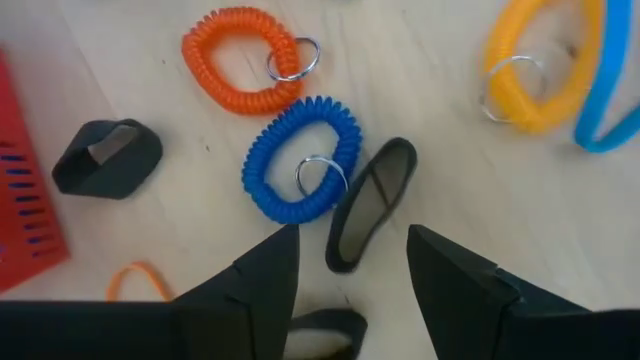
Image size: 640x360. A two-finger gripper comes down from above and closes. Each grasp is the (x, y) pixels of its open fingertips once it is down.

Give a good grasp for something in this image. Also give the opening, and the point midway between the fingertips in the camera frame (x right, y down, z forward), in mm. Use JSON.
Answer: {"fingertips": [[116, 99], [120, 219]], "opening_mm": 59, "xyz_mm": [-101, -12, 158]}

